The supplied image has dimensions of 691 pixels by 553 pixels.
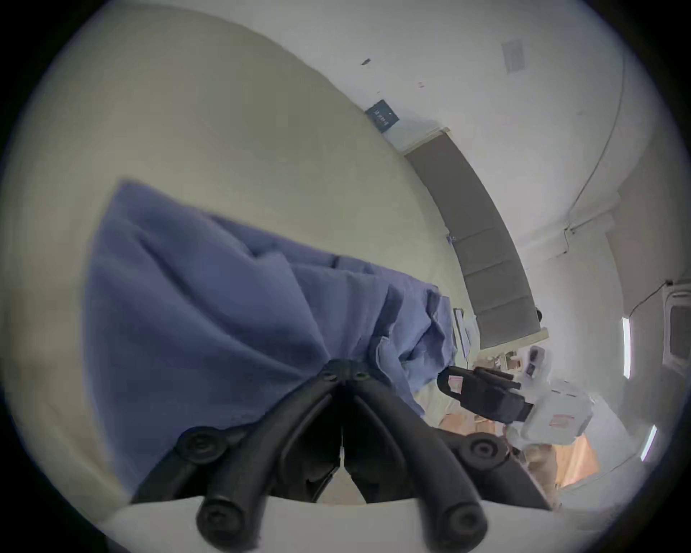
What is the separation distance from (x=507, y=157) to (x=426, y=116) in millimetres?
933

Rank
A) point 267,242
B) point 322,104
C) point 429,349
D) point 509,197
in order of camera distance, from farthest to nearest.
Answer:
point 509,197
point 322,104
point 429,349
point 267,242

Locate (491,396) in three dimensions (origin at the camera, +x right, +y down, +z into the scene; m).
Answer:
(0.156, 0.128, 0.157)

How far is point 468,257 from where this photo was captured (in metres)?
0.794

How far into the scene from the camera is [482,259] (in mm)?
757

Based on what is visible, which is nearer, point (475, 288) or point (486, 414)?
point (486, 414)

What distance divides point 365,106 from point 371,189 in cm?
82.4

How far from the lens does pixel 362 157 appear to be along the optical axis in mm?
389

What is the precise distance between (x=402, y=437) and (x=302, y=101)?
45.0cm

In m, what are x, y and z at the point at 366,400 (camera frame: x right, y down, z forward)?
(0.008, 0.049, 0.072)

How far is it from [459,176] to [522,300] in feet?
2.128

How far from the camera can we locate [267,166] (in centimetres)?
16.8

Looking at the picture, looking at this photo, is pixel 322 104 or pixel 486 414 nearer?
pixel 486 414

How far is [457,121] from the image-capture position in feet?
2.913

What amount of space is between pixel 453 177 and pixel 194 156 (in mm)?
1073

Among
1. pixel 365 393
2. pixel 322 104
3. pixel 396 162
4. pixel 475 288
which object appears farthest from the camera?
pixel 475 288

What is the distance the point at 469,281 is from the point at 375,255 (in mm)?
709

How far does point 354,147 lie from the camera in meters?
0.379

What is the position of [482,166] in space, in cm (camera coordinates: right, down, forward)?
(110.3, -89.9, 125.4)

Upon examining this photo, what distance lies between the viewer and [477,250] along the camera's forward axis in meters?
0.771

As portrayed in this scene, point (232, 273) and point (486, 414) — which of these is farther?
point (486, 414)

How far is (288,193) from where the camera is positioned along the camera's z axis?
0.181m

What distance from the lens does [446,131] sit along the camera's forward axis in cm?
90.0
